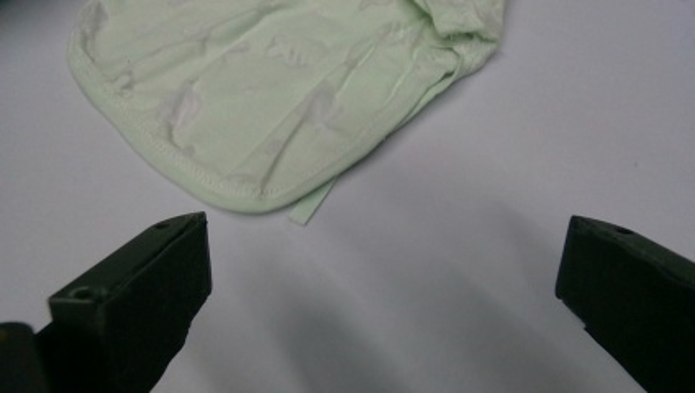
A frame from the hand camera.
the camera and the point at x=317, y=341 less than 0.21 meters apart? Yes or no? Yes
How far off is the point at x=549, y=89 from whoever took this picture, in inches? 6.3 inches
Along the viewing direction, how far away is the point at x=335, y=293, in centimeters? 12.1 centimeters
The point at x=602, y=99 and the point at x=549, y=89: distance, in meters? 0.022 meters
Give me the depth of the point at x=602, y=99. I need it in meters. 0.156 meters
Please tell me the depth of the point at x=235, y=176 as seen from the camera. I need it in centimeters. 14.4 centimeters
